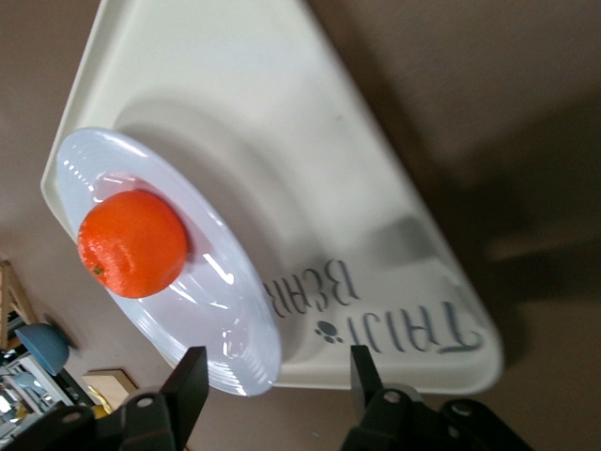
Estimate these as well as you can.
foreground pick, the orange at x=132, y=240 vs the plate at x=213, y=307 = the orange
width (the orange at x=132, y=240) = 7.0 centimetres
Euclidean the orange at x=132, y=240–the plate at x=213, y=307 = 9.8 centimetres
